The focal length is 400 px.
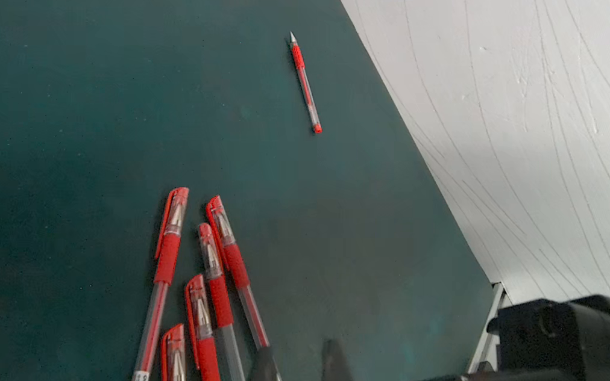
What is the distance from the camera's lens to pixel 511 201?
652 millimetres

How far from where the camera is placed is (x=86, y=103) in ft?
0.83

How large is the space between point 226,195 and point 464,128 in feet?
1.60

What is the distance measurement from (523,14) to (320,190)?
0.44 meters

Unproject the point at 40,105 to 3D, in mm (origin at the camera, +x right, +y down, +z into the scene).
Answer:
(-157, -48, 230)

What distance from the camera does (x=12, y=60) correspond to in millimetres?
227

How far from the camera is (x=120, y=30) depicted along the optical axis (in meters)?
0.30

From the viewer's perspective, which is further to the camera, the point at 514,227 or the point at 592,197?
the point at 514,227

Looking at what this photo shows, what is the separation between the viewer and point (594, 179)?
0.59 metres

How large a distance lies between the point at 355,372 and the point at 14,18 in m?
0.35

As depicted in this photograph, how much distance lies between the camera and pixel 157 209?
26.7 cm

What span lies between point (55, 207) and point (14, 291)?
44mm

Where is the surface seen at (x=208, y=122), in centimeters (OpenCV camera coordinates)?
(-8.1, -5.5, 33.1)

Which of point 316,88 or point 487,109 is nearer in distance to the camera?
point 316,88

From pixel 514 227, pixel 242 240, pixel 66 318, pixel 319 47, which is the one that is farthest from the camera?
pixel 514 227

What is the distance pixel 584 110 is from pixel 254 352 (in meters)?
0.56

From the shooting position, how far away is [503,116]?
24.99 inches

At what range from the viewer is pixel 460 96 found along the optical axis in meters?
0.66

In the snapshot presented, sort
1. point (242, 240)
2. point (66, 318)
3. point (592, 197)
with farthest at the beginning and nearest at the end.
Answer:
point (592, 197) → point (242, 240) → point (66, 318)

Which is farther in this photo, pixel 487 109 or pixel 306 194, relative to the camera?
pixel 487 109

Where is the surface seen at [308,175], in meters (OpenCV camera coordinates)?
(0.003, -0.017, 0.408)

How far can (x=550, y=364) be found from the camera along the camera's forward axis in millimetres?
146

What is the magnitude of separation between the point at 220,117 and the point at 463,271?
1.385 ft
